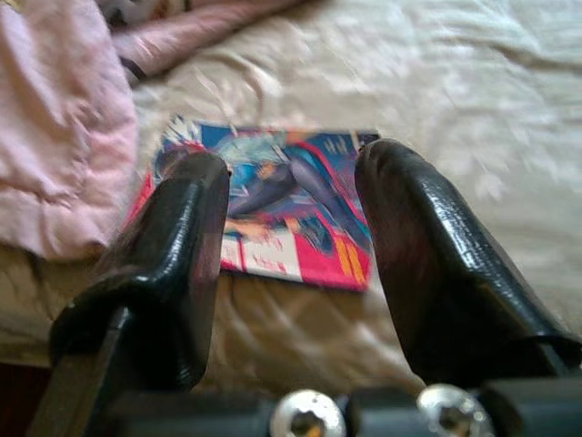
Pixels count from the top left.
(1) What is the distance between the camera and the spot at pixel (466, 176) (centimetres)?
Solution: 33.2
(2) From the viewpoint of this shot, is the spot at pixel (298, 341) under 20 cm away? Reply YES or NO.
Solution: NO
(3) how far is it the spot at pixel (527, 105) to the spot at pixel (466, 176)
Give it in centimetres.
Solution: 12.9
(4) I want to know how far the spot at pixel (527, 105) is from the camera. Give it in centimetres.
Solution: 37.9
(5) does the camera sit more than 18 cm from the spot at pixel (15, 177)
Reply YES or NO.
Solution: YES
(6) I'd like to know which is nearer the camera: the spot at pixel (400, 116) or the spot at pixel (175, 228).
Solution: spot at pixel (175, 228)
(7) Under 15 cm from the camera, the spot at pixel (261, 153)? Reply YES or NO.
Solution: NO
